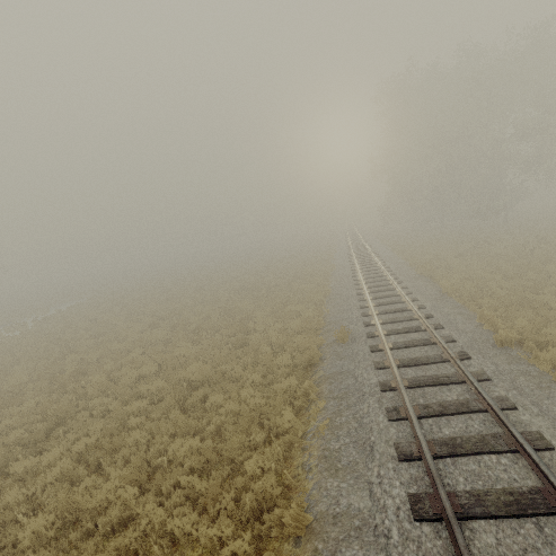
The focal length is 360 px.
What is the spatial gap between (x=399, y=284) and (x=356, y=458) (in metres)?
13.2

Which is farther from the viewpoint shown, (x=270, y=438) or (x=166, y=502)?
(x=270, y=438)

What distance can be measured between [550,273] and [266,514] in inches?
687

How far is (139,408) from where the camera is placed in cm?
1073

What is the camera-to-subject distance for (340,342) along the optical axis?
40.3ft

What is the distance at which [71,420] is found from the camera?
443 inches

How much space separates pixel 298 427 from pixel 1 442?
8.46m

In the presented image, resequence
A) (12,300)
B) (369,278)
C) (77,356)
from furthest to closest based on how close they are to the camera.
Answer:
(12,300) > (369,278) > (77,356)

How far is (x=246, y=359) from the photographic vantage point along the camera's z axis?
13116mm

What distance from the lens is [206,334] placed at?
17.7 meters

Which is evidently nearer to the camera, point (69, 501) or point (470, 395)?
point (69, 501)

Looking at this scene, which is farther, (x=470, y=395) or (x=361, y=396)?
(x=361, y=396)

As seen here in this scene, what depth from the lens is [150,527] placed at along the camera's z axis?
6.20m

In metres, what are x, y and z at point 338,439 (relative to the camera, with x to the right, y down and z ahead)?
(1.26, 3.33, 7.27)

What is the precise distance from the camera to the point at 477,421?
670cm

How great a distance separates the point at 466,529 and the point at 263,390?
22.5 ft

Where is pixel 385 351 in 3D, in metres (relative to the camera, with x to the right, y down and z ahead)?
(3.19, 2.19, 10.52)

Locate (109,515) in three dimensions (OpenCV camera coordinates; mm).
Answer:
(-3141, 4474, 6764)

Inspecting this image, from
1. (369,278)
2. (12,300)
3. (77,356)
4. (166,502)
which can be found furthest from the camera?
(12,300)
